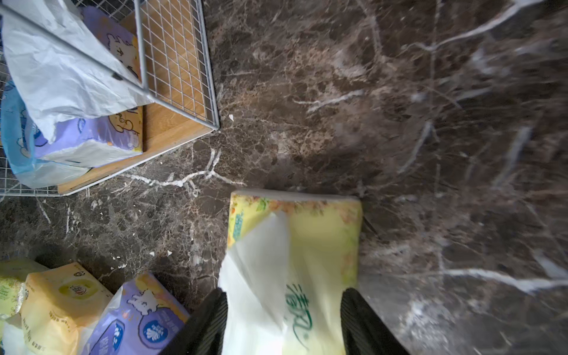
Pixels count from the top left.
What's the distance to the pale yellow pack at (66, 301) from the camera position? 0.229 m
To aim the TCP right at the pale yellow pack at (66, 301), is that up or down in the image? down
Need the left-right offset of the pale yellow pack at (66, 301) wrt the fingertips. left by 0.250 m
